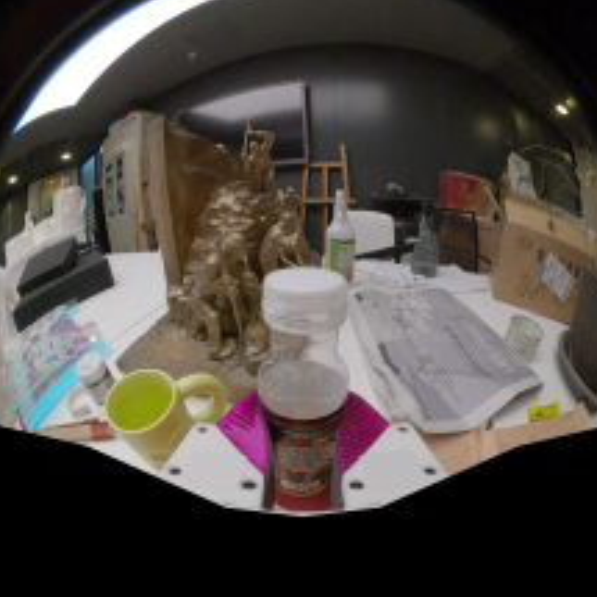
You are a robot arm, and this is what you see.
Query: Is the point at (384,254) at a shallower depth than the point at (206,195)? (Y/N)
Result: N.
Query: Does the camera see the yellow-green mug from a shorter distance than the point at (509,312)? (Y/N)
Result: Y.
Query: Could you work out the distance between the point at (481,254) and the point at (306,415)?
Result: 1.927 m.
